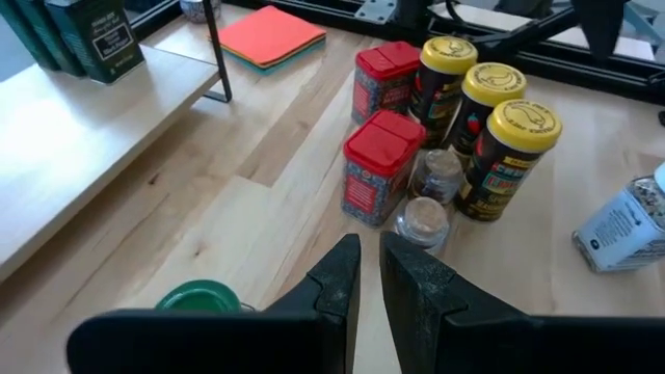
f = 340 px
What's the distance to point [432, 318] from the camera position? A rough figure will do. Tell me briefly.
Maybe 0.06 metres.
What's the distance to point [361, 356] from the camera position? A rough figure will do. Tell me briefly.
Maybe 0.25 metres.
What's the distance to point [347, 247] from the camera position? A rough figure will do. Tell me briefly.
Maybe 0.09 metres.
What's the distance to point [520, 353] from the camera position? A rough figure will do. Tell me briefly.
Maybe 0.04 metres.
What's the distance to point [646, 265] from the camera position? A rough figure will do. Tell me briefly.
Maybe 0.30 metres.
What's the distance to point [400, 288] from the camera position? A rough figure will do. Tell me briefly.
Maybe 0.08 metres.
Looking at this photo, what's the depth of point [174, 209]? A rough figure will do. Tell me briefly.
Close to 0.32 metres.
